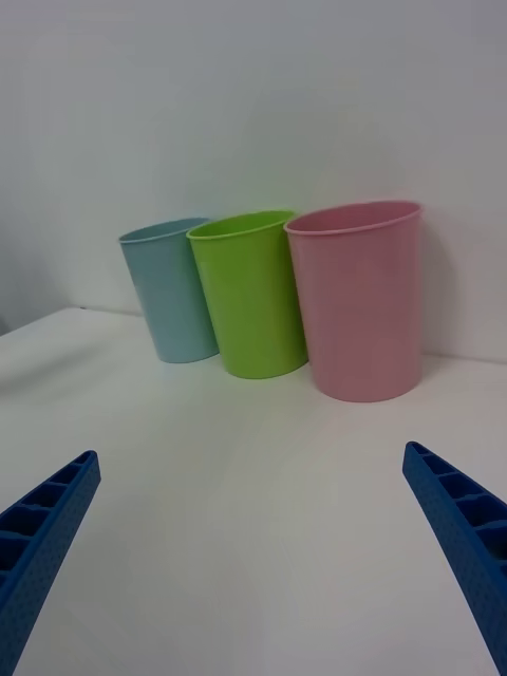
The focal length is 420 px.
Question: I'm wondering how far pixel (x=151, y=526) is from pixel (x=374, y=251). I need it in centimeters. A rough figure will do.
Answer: 35 centimeters.

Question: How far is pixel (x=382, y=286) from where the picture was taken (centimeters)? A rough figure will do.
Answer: 43 centimeters.

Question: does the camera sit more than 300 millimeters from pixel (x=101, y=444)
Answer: Yes.

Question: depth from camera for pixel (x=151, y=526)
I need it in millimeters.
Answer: 406 millimeters.

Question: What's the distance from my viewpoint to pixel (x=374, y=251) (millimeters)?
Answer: 413 millimeters.

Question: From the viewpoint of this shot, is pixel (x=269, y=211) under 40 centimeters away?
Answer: No.

